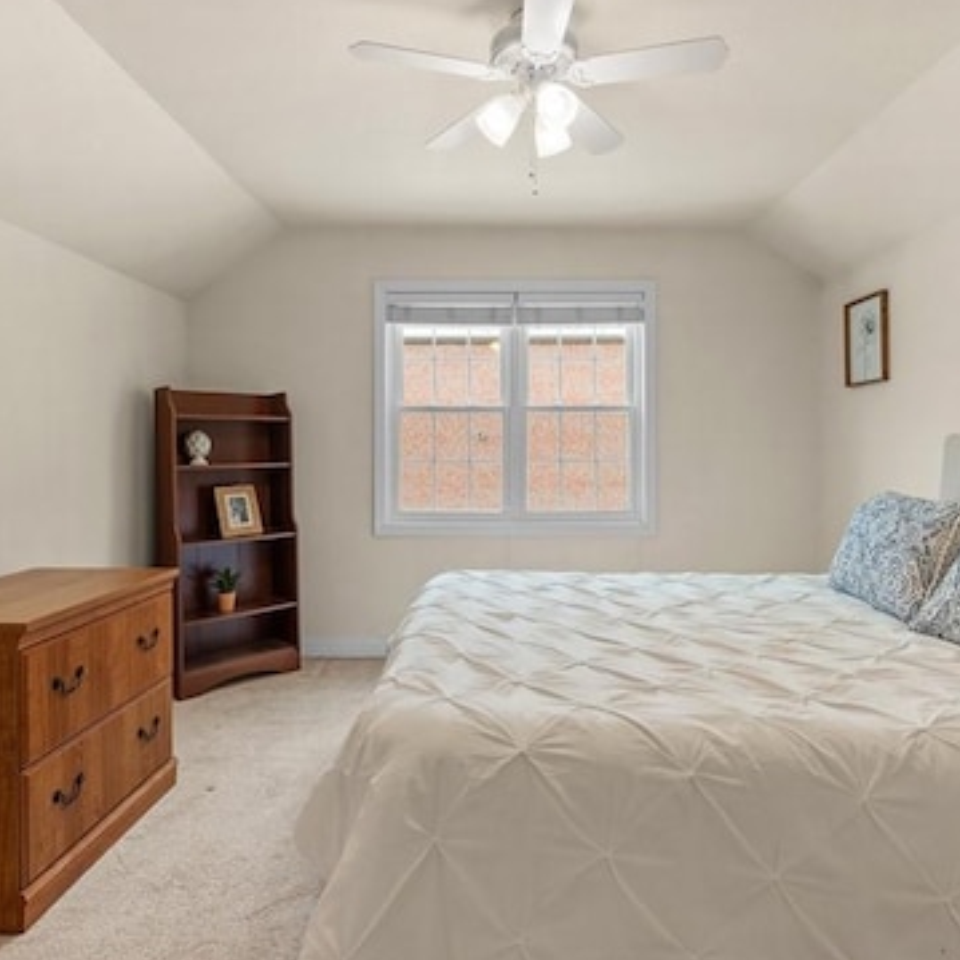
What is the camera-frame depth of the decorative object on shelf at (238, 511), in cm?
411.7
